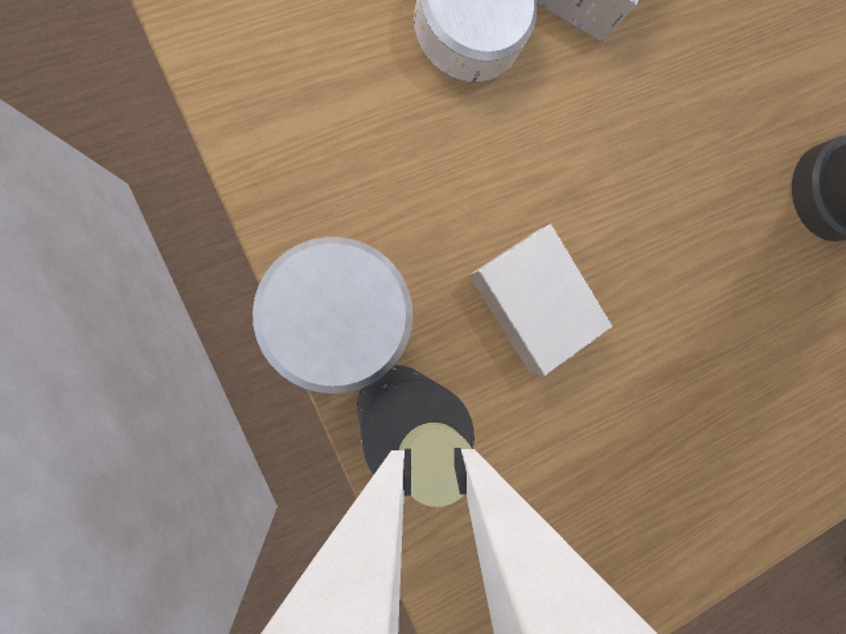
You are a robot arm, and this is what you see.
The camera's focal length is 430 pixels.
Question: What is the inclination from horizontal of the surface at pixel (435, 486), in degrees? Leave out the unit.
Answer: 0

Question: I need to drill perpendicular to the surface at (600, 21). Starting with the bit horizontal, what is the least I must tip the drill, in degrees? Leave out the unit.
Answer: 0

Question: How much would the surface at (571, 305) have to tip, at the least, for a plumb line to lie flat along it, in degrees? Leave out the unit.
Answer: 90

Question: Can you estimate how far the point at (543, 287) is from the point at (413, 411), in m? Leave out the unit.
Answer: 0.159

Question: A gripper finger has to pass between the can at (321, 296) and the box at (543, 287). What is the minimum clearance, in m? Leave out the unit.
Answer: 0.065

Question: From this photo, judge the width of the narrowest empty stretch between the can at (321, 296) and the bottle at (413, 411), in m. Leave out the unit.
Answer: 0.009

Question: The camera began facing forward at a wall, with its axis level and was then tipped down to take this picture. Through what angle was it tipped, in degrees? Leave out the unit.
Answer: 80

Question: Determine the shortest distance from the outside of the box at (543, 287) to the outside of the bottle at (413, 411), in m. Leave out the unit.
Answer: 0.070

